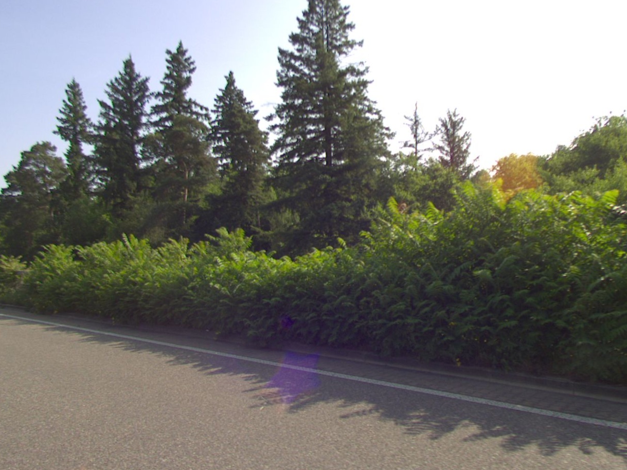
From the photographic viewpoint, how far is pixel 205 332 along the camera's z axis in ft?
34.8

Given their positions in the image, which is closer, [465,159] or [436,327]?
[436,327]

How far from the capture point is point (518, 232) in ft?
23.1

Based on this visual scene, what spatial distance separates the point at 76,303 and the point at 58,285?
158 centimetres

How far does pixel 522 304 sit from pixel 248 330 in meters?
5.27

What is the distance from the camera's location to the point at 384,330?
754cm

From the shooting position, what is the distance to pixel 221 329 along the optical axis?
1011 cm

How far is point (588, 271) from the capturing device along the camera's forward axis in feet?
20.0

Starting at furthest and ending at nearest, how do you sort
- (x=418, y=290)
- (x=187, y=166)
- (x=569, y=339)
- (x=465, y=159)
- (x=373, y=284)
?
(x=465, y=159) → (x=187, y=166) → (x=373, y=284) → (x=418, y=290) → (x=569, y=339)

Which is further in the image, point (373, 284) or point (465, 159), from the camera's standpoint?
point (465, 159)

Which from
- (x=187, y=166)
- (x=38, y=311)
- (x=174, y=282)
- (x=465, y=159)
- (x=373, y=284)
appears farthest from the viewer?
(x=465, y=159)

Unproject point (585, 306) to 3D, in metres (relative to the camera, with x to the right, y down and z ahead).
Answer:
(3.01, 0.77, 5.52)

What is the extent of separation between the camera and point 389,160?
4586cm

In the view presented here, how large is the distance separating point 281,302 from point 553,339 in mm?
4789

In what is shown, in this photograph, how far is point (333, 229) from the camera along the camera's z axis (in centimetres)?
4428

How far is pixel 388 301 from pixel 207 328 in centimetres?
460

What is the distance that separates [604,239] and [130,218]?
60.8 meters

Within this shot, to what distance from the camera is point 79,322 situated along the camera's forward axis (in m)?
14.5

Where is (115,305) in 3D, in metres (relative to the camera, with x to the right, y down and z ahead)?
(-4.99, 1.74, 13.17)

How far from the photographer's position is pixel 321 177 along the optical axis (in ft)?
136

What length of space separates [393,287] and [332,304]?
109 centimetres

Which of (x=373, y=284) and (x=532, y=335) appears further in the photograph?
(x=373, y=284)

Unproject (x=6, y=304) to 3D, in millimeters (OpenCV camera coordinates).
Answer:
(-11463, 2543, 19756)
